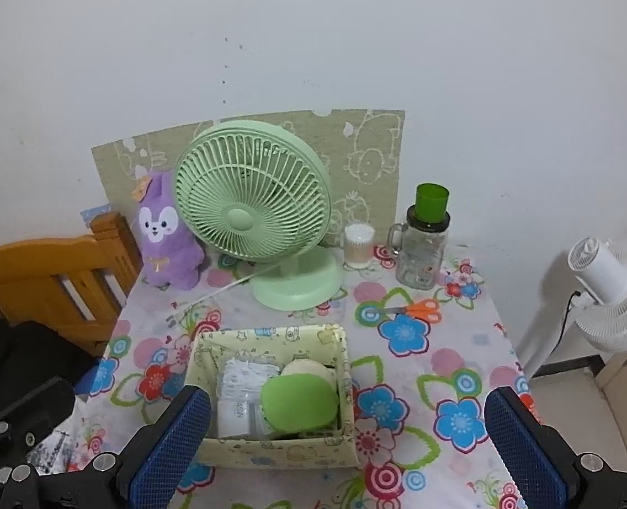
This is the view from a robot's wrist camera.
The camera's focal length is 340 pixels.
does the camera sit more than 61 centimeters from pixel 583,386 yes
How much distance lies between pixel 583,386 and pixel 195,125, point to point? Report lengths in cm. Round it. 166 centimeters
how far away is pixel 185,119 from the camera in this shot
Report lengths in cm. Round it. 54 centimeters
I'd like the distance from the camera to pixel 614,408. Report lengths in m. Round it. 0.90 meters
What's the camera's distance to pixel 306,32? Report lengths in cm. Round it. 46 centimeters
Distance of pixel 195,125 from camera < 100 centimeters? yes
